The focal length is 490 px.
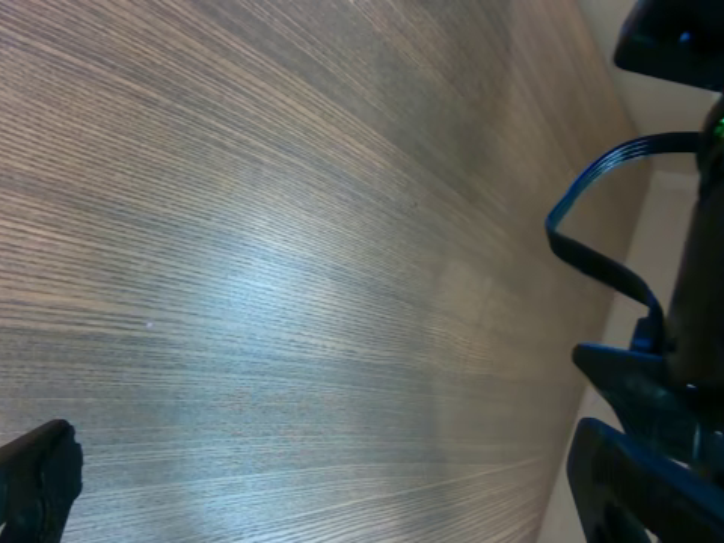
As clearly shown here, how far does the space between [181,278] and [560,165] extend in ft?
1.51

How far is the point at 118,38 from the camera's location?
192mm

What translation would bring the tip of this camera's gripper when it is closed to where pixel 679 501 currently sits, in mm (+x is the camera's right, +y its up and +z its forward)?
(51, 3, -26)

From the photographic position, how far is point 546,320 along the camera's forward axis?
63.5 centimetres

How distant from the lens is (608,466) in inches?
3.35

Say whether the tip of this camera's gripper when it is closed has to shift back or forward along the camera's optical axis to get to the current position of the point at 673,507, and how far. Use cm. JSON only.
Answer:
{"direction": "back", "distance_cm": 2.4}

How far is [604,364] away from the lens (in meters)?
0.11

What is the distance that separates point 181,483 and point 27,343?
12.1 centimetres

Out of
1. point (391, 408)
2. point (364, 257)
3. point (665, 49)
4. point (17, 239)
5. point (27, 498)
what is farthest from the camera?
point (391, 408)

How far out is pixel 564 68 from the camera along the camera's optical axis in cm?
51.1

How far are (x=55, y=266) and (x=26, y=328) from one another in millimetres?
27

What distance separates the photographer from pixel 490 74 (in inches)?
16.10

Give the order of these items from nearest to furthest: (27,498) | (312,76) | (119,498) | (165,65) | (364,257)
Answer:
(27,498)
(165,65)
(119,498)
(312,76)
(364,257)

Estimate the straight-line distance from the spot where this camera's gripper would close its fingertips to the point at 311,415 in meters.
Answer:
0.25

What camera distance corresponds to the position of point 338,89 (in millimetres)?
288

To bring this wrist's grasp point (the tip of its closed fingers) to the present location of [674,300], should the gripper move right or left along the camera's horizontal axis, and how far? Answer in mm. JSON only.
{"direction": "right", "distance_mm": 74}

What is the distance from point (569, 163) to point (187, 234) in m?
0.48

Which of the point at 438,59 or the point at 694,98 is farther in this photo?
the point at 694,98

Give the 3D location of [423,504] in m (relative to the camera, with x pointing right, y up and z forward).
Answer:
(0.060, -0.233, 0.492)

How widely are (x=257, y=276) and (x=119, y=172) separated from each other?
0.09 m

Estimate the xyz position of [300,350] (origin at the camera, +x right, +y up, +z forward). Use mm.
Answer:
(-40, -51, 312)

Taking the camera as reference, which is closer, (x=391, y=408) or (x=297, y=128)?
(x=297, y=128)

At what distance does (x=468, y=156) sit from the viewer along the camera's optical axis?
409mm

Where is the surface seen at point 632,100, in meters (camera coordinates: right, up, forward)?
(0.349, 0.222, 0.658)

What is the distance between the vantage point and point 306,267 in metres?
0.30

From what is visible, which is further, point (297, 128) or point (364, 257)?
point (364, 257)

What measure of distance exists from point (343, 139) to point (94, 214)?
6.05 inches
